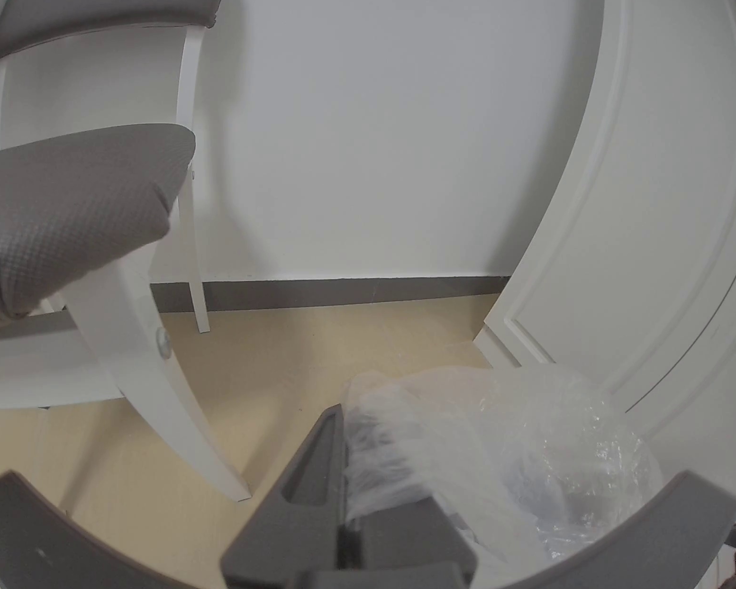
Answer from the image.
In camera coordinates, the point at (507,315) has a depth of 23.0 inches.
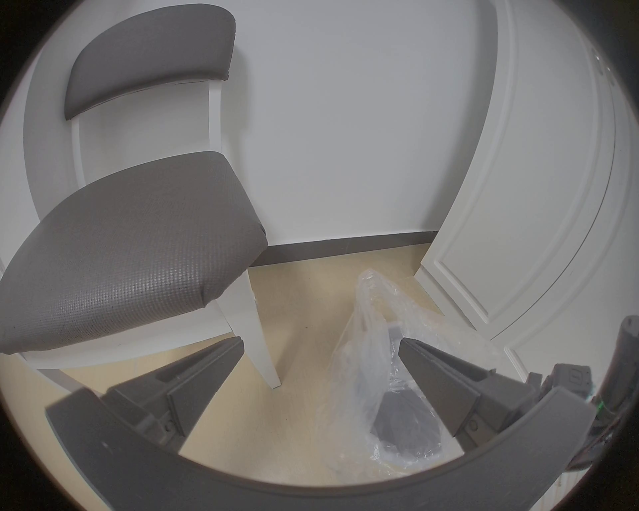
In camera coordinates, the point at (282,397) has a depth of 13.3 inches.
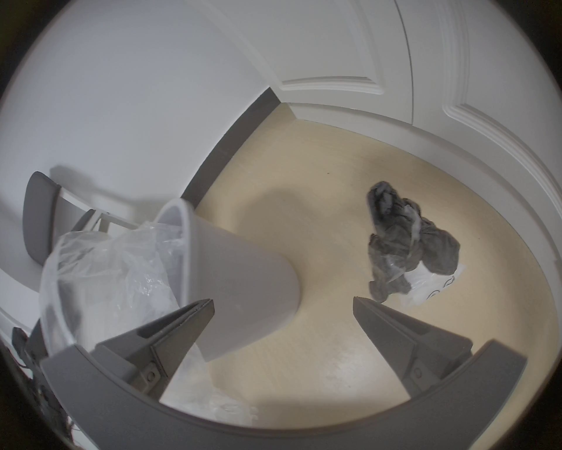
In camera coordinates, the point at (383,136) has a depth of 10.6 inches.
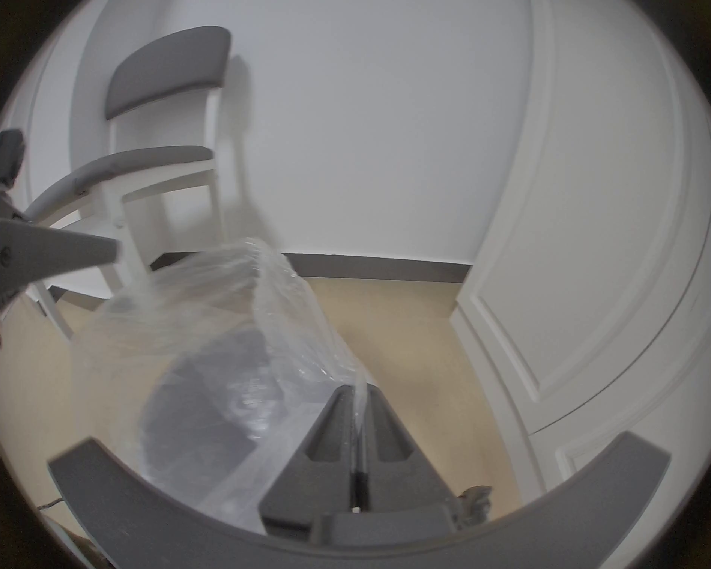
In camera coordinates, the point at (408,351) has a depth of 19.0 inches.
